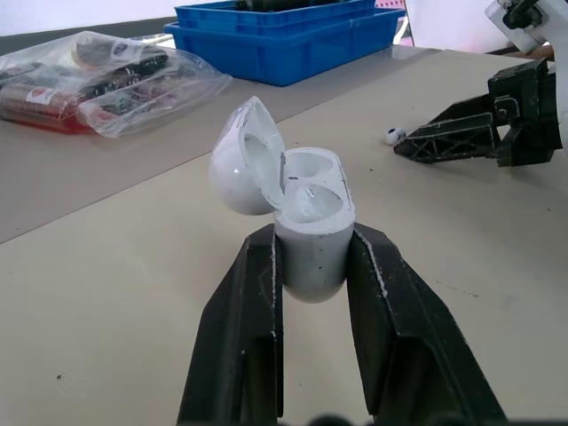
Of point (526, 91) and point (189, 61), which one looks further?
point (189, 61)

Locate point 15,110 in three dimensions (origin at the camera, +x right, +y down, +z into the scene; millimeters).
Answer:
(-266, -102, 341)

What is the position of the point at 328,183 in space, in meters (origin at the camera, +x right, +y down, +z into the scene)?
(0.012, -0.008, 0.097)

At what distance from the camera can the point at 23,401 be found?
121 millimetres

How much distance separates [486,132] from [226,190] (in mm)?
214

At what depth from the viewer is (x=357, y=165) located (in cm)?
26.4

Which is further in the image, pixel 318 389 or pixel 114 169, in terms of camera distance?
pixel 114 169

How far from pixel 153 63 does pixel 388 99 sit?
0.260m

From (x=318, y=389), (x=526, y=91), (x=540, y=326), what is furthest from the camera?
(x=526, y=91)

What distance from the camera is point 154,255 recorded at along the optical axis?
18.3 centimetres

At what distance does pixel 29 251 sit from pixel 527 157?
0.309m

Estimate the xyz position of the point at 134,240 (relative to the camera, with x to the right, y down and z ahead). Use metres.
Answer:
(-0.084, 0.015, 0.193)

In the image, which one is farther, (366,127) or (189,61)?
(189,61)

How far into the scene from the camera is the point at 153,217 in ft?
0.694

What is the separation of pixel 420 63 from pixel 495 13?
33.5 centimetres

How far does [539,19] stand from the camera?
0.208 m

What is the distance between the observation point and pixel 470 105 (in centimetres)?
24.8

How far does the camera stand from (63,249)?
0.187 meters

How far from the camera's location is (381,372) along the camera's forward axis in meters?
0.064

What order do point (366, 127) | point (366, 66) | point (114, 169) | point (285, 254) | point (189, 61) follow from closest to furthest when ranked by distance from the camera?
point (285, 254)
point (114, 169)
point (366, 127)
point (189, 61)
point (366, 66)

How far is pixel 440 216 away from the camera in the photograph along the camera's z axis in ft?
0.689

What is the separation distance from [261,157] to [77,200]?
0.190 metres
